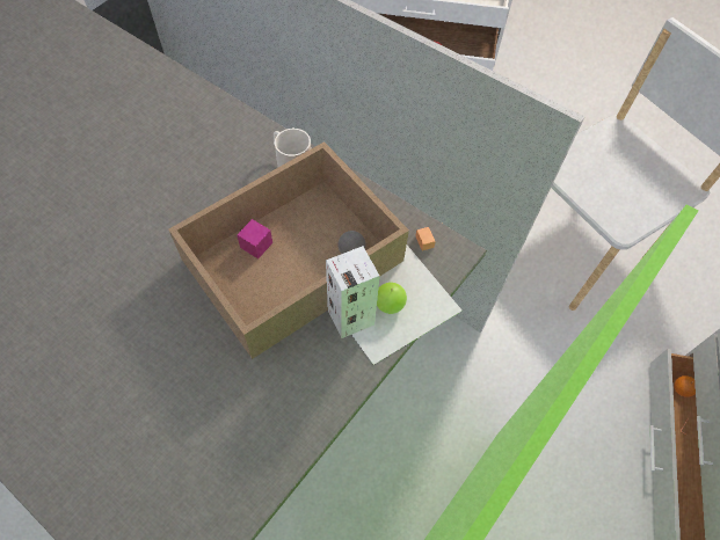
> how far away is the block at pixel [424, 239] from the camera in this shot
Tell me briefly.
Measured from the camera, the block at pixel [424, 239] is 1.36 m away.
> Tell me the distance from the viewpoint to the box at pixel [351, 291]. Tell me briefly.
The box at pixel [351, 291] appears at a camera distance of 1.10 m.
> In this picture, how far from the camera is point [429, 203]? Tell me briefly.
Point [429, 203] appears at a camera distance of 1.94 m.
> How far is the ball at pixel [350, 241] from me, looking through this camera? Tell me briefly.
The ball at pixel [350, 241] sits 1.31 m from the camera.
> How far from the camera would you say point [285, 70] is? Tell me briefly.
From where the picture was taken, point [285, 70] is about 1.92 m away.
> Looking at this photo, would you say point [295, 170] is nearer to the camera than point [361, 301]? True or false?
False
